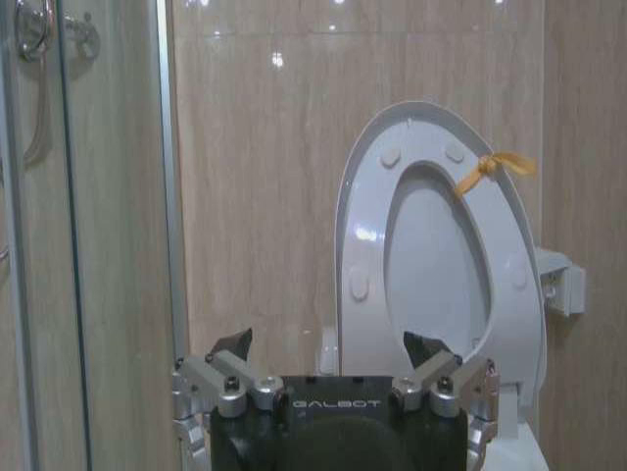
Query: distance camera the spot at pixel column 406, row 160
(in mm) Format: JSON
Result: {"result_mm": 626}
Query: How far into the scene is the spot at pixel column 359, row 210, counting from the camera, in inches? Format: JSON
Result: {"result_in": 23.8}
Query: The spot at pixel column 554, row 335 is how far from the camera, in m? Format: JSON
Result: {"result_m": 0.913}
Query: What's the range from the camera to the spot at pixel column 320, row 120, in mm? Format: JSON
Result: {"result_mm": 896}
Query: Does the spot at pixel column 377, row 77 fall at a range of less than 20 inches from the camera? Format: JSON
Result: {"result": false}
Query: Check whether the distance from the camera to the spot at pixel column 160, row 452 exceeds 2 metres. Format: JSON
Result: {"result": false}
